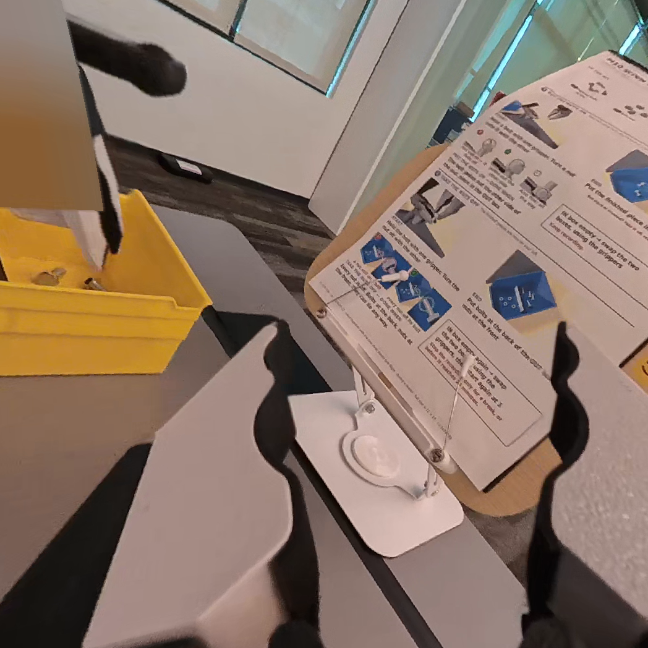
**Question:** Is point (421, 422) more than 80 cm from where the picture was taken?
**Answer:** nope

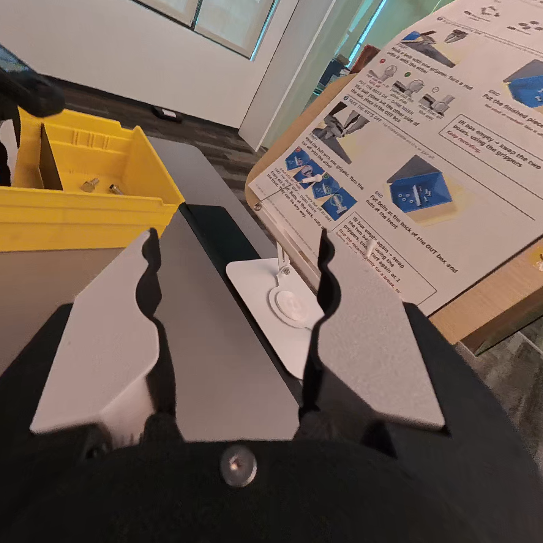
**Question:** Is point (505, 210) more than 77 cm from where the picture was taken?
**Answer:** nope

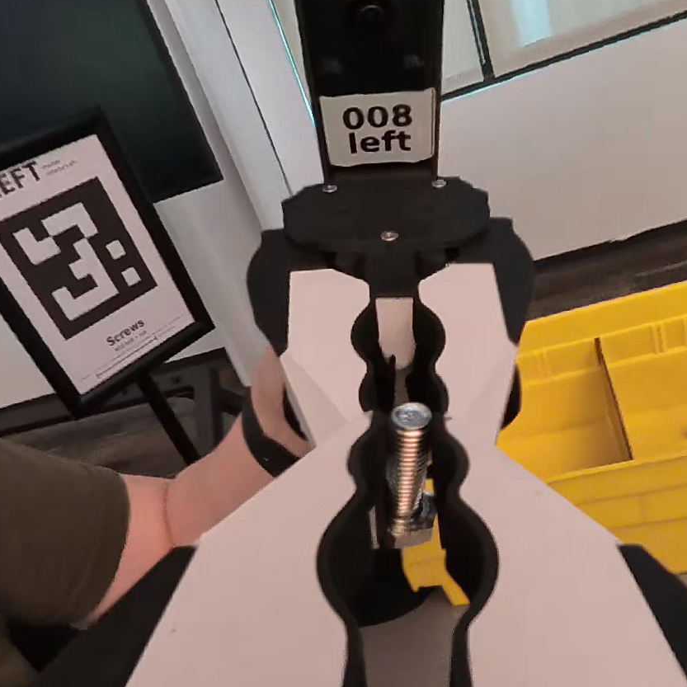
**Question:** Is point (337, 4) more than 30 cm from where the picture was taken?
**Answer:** nope

